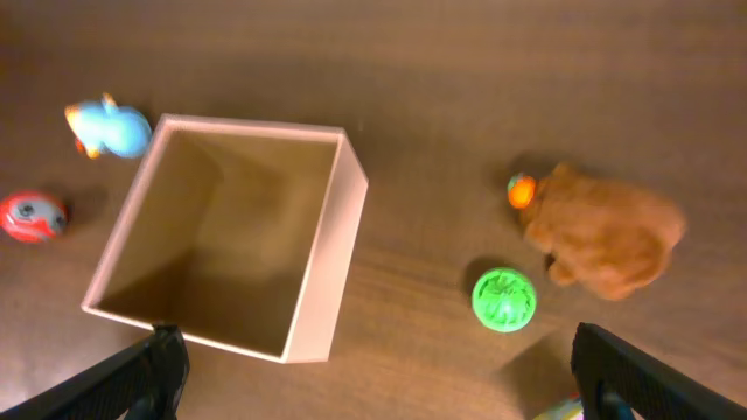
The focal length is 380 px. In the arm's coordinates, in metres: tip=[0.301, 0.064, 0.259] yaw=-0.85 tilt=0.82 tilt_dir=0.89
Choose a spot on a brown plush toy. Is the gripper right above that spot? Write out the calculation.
Brown plush toy: pixel (608, 226)
Going straight down, the gripper lands at: (422, 357)
Gap right in the image ≈ 0.142 m
Gap up in the image ≈ 0.089 m
Image right, in the arm's axes = (cos(yaw), sin(yaw)) = (cos(-0.85), sin(-0.85)) = (0.660, -0.751)
Image up, in the arm's axes = (-sin(yaw), cos(yaw)) = (0.751, 0.660)
Move = gap right × image right + gap up × image up = 0.142 × (0.660, -0.751) + 0.089 × (0.751, 0.660) = (0.161, -0.048) m
Goal = tip + move = (0.301, 0.064) + (0.161, -0.048) = (0.462, 0.016) m
Distance to move = √(0.161² + (-0.048)²) = 0.168 m
Lined up (within 0.02 m)? 0.168 ≥ 0.02, so no
